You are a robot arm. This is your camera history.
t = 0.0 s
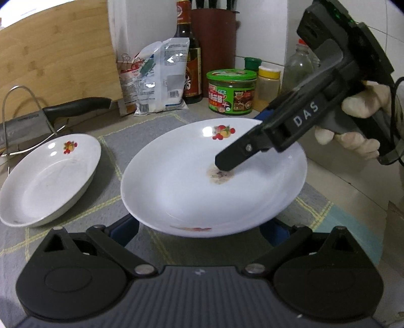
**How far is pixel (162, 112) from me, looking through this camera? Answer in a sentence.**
The picture puts pixel (162, 112) at a depth of 14.7 inches.

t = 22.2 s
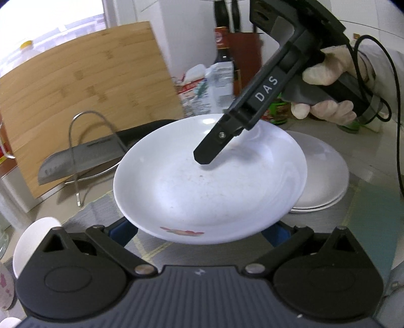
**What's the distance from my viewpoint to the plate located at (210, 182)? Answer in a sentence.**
Seen from the camera, the plate located at (210, 182) lies at a depth of 7.1 inches.

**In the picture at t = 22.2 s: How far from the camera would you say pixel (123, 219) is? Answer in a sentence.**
The distance between the lens and pixel (123, 219) is 4.7 inches.

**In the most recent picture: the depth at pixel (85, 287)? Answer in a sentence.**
Pixel (85, 287) has a depth from the camera of 1.7 inches.

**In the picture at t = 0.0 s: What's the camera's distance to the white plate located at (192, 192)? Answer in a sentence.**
From where the picture was taken, the white plate located at (192, 192) is about 6.8 inches away.

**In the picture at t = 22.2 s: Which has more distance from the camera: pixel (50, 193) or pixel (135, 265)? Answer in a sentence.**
Checking pixel (135, 265) against pixel (50, 193), the farther from the camera turns out to be pixel (50, 193).

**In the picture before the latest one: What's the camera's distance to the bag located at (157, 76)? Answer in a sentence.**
Measured from the camera, the bag located at (157, 76) is 13.1 inches away.

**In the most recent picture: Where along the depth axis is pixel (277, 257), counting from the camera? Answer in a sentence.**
The depth of pixel (277, 257) is 2.6 inches.

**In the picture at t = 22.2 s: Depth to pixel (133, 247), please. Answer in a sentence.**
The camera sees pixel (133, 247) at a depth of 8.6 inches.

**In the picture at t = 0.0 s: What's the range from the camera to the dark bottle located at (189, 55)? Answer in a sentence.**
Along the camera's viewing axis, the dark bottle located at (189, 55) is 13.3 inches out.

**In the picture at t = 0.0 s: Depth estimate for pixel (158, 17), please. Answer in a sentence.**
Pixel (158, 17) is at a depth of 13.5 inches.

